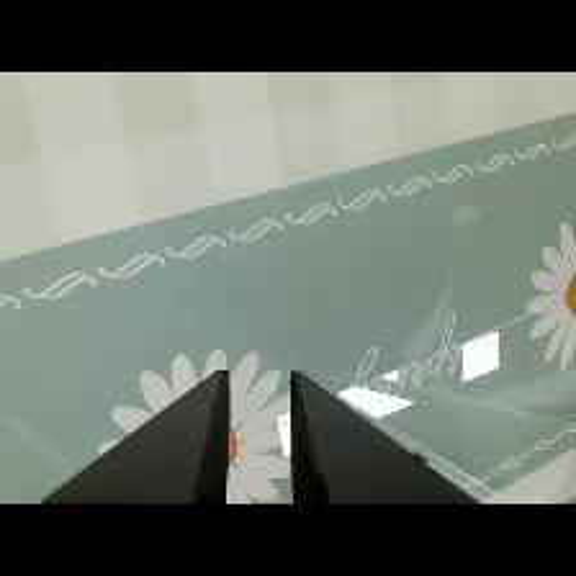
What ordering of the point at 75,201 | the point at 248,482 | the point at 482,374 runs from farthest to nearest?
the point at 482,374, the point at 248,482, the point at 75,201

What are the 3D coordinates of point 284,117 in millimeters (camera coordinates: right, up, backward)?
(8, 95, -322)

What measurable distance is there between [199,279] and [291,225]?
2.37 inches

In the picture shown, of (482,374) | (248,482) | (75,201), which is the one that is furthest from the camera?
(482,374)

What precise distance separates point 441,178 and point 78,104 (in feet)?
0.716

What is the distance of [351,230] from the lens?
1.171 ft

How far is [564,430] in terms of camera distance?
1.596 ft

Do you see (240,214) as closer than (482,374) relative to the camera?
Yes

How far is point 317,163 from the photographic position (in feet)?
1.106

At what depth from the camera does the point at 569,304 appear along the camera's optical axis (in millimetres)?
460

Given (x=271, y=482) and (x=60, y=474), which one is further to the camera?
(x=271, y=482)

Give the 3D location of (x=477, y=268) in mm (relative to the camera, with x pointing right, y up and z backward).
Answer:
(138, 19, -409)

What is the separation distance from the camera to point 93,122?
279 millimetres

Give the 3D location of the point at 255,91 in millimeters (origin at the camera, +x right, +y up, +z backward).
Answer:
(-6, 105, -312)

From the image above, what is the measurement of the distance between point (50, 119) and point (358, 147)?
16.5cm

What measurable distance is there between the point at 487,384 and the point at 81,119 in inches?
12.58

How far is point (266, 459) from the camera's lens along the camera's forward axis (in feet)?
1.189

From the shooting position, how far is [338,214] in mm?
351

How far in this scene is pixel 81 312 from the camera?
29.6 cm

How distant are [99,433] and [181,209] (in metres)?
0.121

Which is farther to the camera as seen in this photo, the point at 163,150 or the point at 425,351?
the point at 425,351

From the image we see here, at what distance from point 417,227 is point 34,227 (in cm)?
22.2

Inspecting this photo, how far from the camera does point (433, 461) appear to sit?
424 mm
